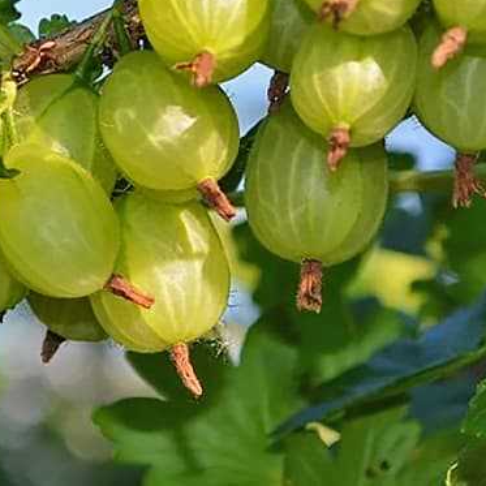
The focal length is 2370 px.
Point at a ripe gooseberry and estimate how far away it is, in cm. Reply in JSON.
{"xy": [312, 200], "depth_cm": 32.3}
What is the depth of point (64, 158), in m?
0.321
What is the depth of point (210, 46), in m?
0.309
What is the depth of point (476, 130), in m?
0.313
